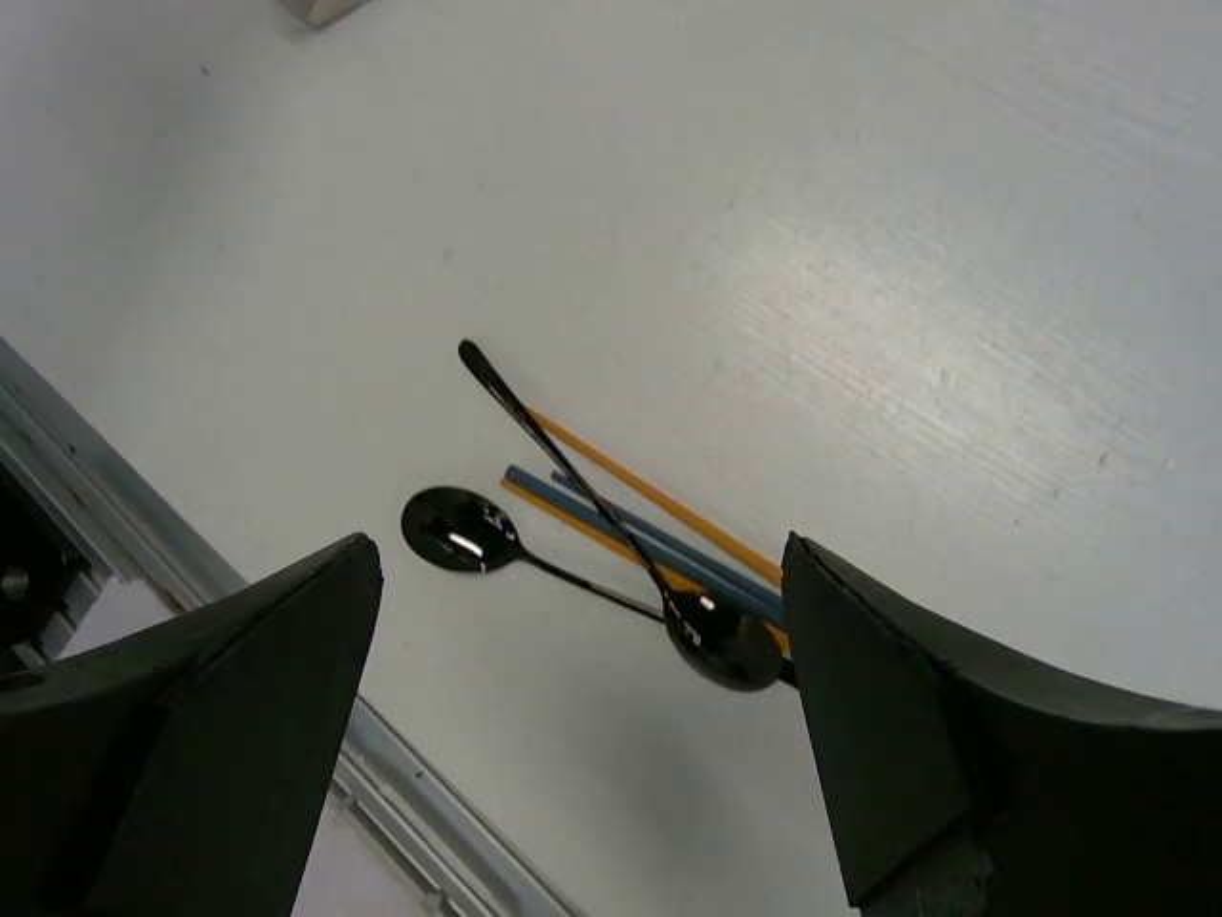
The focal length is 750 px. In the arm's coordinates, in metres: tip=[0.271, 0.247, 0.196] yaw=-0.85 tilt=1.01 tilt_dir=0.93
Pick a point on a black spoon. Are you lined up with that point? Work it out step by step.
Black spoon: pixel (722, 640)
Spot straight below the gripper: (724, 547)
Offset right in the image ≈ 0.000 m
Offset up in the image ≈ -0.038 m
Image right, in the arm's axes = (cos(yaw), sin(yaw)) = (cos(-0.85), sin(-0.85)) = (0.660, -0.751)
Image up, in the arm's axes = (-sin(yaw), cos(yaw)) = (0.751, 0.660)
Move = offset right × image right + offset up × image up = 0.000 × (0.660, -0.751) + (-0.038) × (0.751, 0.660) = (-0.029, -0.025) m
Goal = tip + move = (0.271, 0.247) + (-0.029, -0.025) = (0.242, 0.222) m
Length of the move = √((-0.029)² + (-0.025)²) = 0.038 m
Lined up (within 0.02 m)? 0.038 ≥ 0.02, so no
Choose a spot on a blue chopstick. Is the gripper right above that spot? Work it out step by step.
Blue chopstick: pixel (766, 610)
Spot straight below the gripper: (724, 547)
Offset right in the image ≈ 0.017 m
Offset up in the image ≈ -0.026 m
Image right, in the arm's axes = (cos(yaw), sin(yaw)) = (cos(-0.85), sin(-0.85)) = (0.660, -0.751)
Image up, in the arm's axes = (-sin(yaw), cos(yaw)) = (0.751, 0.660)
Move = offset right × image right + offset up × image up = 0.017 × (0.660, -0.751) + (-0.026) × (0.751, 0.660) = (-0.008, -0.030) m
Goal = tip + move = (0.271, 0.247) + (-0.008, -0.030) = (0.263, 0.217) m
Length of the move = √((-0.008)² + (-0.030)²) = 0.031 m
Lined up (within 0.02 m)? 0.031 ≥ 0.02, so no
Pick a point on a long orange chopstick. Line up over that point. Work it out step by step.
Long orange chopstick: pixel (690, 516)
Spot straight below the gripper: (724, 547)
Offset right in the image ≈ -0.014 m
Offset up in the image ≈ 0.013 m
Image right, in the arm's axes = (cos(yaw), sin(yaw)) = (cos(-0.85), sin(-0.85)) = (0.660, -0.751)
Image up, in the arm's axes = (-sin(yaw), cos(yaw)) = (0.751, 0.660)
Move = offset right × image right + offset up × image up = -0.014 × (0.660, -0.751) + 0.013 × (0.751, 0.660) = (0.001, 0.019) m
Goal = tip + move = (0.271, 0.247) + (0.001, 0.019) = (0.272, 0.266) m
Length of the move = √(0.001² + 0.019²) = 0.019 m
Lined up to begin with (within 0.02 m)? 0.019 < 0.02, so yes
